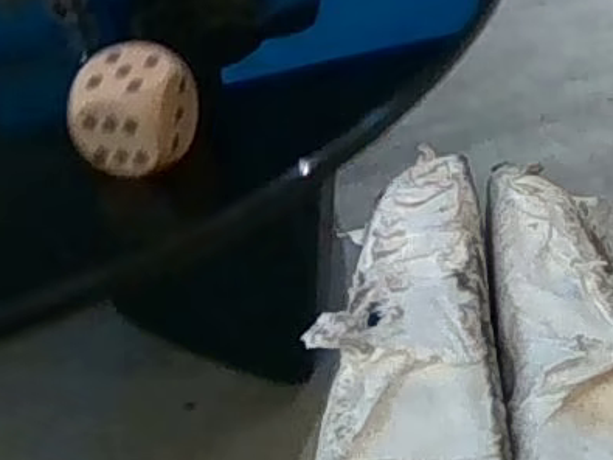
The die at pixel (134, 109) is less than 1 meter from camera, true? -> yes
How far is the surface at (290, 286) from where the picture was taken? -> The surface at (290, 286) sits about 0.844 meters away.
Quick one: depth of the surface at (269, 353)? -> Depth: 0.934 meters.
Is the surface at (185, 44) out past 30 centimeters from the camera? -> yes
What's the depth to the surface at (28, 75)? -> 0.617 meters or so.
